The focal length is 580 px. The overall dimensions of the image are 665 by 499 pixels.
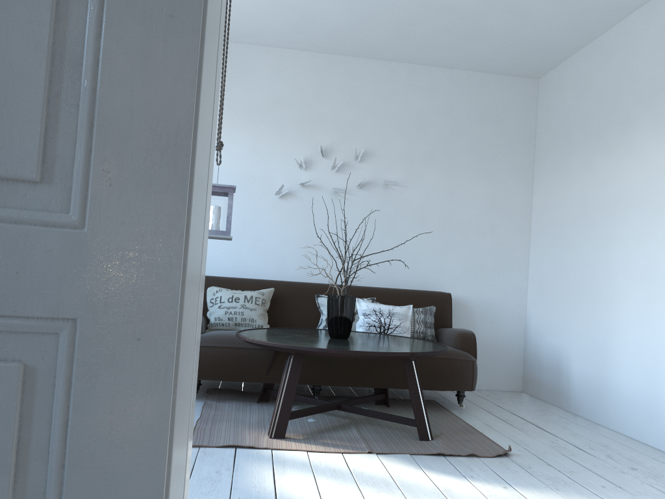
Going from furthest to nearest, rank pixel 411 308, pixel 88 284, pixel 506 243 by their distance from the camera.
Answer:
pixel 506 243 → pixel 411 308 → pixel 88 284

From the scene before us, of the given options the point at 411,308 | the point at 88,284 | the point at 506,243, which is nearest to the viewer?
the point at 88,284

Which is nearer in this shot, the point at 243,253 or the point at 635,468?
the point at 635,468

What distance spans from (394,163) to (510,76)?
1.34 m

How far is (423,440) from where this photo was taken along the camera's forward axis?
3191 millimetres

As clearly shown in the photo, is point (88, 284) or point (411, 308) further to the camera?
point (411, 308)

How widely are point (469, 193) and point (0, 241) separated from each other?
4.70 metres

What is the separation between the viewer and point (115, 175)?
746 mm

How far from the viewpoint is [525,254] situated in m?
5.13

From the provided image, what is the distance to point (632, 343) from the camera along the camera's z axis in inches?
144

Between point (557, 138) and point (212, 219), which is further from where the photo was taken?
point (557, 138)

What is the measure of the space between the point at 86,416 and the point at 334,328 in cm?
283

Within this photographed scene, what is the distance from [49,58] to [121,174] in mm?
167

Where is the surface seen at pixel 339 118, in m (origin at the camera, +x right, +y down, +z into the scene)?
(0.06, -1.22, 4.95)

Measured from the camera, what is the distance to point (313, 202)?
490 centimetres

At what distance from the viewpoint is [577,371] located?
4265 millimetres

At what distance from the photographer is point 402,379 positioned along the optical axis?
12.9 feet

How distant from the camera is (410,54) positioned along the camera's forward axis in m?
4.86

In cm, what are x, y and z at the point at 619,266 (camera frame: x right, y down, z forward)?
(192, 4, 386)

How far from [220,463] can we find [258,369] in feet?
4.08

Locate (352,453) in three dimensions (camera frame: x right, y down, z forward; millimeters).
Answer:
(99, 963, 2872)

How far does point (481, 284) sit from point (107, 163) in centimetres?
463

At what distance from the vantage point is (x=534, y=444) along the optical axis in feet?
10.8
